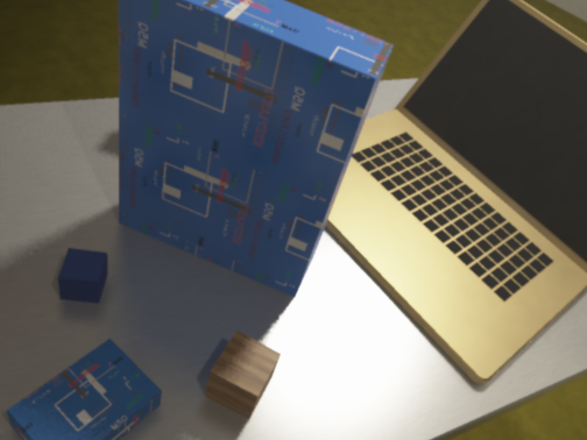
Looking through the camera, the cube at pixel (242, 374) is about 48 centimeters away.
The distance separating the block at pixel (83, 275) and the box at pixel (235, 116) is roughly 20 centimeters.
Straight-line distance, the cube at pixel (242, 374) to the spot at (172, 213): 18 centimeters.
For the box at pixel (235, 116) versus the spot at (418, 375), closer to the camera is the box at pixel (235, 116).
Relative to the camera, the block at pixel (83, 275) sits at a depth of 53 centimeters.
